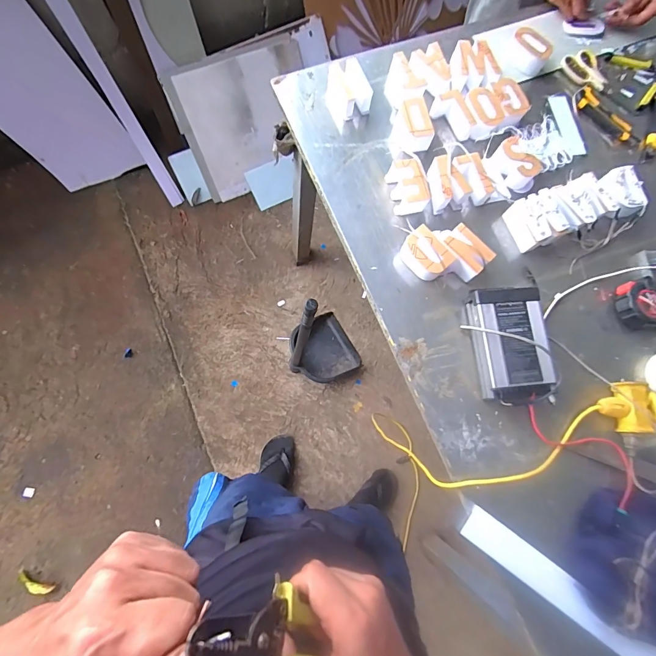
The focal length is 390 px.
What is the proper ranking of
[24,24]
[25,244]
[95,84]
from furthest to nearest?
1. [25,244]
2. [95,84]
3. [24,24]

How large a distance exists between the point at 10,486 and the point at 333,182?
1.38 metres

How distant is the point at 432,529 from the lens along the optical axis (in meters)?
1.28

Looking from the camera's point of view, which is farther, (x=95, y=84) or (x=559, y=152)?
(x=95, y=84)

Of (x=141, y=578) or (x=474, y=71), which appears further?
(x=474, y=71)

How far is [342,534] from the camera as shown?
50.2cm

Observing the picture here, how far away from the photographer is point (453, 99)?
76.2 cm

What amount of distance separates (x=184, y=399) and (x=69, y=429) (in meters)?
0.38

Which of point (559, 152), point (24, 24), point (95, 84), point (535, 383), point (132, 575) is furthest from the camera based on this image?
point (95, 84)

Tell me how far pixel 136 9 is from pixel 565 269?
4.342 feet

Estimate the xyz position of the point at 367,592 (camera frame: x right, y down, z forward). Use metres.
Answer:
(0.027, 0.183, 0.270)

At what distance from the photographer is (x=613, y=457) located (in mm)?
641

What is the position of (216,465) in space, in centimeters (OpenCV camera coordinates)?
(-36.9, 45.6, 129.3)

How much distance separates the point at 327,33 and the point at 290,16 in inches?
5.78

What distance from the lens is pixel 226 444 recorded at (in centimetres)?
132.0

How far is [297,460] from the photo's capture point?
1.33 m

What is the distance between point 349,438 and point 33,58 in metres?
1.52

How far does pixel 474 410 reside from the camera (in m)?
0.64

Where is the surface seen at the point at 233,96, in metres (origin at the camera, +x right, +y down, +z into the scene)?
(-0.337, -0.820, 1.386)

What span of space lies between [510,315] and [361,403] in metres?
0.80

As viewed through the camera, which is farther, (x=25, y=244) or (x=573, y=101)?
(x=25, y=244)

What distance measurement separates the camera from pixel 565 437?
2.118 ft

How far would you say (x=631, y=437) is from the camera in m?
0.64
